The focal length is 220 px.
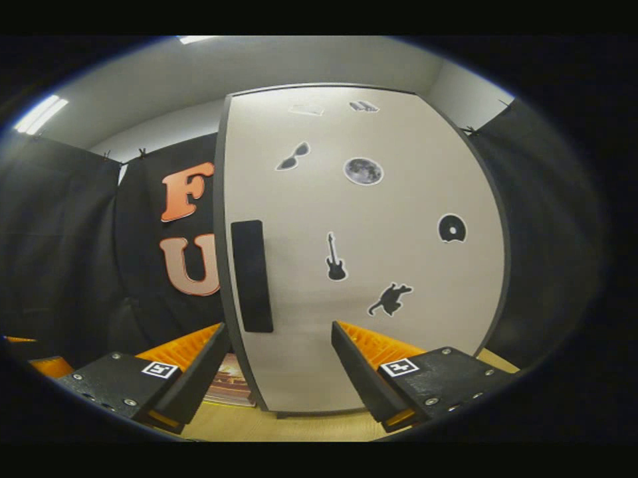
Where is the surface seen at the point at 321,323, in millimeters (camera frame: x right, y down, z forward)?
(4, 70, 144)

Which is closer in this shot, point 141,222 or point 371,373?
point 371,373

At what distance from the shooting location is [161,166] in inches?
25.28

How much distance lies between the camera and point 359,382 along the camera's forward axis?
77 mm

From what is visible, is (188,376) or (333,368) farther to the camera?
(333,368)

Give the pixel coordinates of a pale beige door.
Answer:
(370,266)

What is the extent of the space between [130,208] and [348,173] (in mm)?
874

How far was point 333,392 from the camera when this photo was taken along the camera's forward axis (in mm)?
139

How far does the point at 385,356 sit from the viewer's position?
88 mm

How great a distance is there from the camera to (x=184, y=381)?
0.170 feet

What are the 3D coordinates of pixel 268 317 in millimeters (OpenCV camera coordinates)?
(-35, 65, 143)

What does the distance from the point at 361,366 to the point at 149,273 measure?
31.33 inches

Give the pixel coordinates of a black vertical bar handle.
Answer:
(252,276)

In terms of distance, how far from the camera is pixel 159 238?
59.6 cm

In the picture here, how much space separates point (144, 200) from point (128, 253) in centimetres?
25.2

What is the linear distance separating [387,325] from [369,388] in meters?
0.08

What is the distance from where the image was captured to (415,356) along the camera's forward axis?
0.07 m

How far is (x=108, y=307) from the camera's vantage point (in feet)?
1.64

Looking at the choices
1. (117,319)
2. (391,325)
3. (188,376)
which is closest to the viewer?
(188,376)
